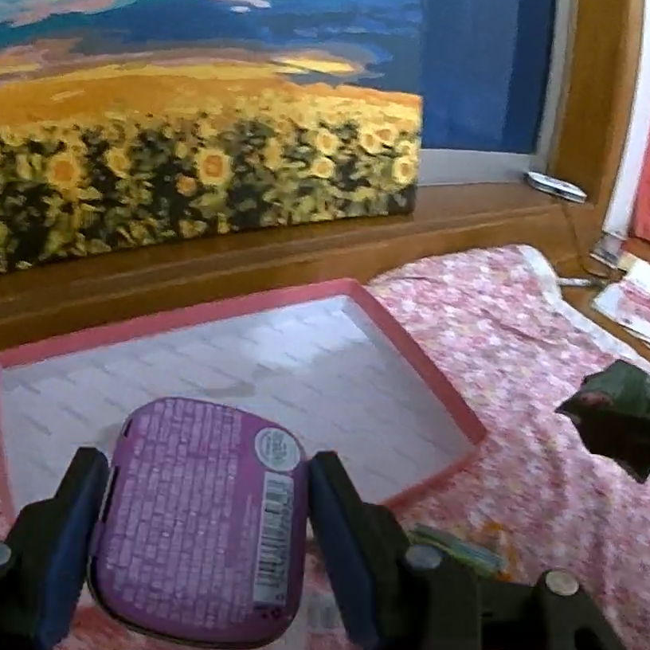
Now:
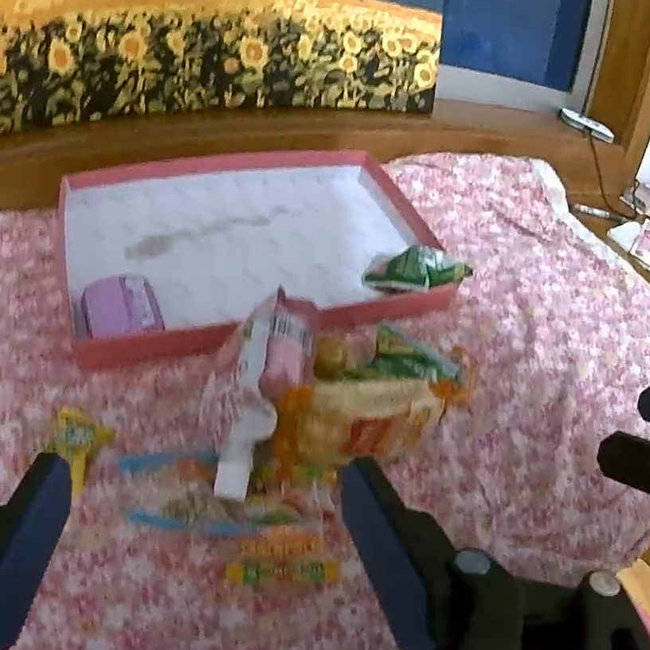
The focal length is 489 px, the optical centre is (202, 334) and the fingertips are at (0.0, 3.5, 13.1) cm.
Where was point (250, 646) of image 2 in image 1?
out of view
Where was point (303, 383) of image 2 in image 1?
out of view
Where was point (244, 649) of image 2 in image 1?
out of view
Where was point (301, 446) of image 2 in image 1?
out of view
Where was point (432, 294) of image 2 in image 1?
[457, 464]
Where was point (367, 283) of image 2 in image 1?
[377, 456]
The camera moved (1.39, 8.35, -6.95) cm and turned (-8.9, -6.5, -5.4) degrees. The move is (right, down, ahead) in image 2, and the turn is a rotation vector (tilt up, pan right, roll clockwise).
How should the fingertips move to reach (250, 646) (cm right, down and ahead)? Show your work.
Match in image 1: out of view, so can't triangulate
Estimated depth ≈ 17.9 cm
Right of the camera ≈ 2.1 cm
Down from the camera ≈ 13.4 cm
Offset = (right, down, depth) - fingertips = (2.1, 13.4, 17.9) - (0.0, 3.5, 13.1) = (2.1, 9.9, 4.8) cm
If I closed now, would that point be between the fingertips? no
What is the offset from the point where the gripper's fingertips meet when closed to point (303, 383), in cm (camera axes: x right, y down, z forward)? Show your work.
Match in image 1: out of view, so can't triangulate
Estimated depth ≈ 21.8 cm
Right of the camera = (x - centre x) · depth / focal length = (303 - 202) · 21.8 / 489 = 4.5 cm
Down from the camera = (y - centre y) · depth / focal length = (383 - 334) · 21.8 / 489 = 2.2 cm
Offset = (right, down, depth) - fingertips = (4.5, 2.2, 21.8) - (0.0, 3.5, 13.1) = (4.5, -1.3, 8.7) cm
If I closed now, would that point be between the fingertips? no
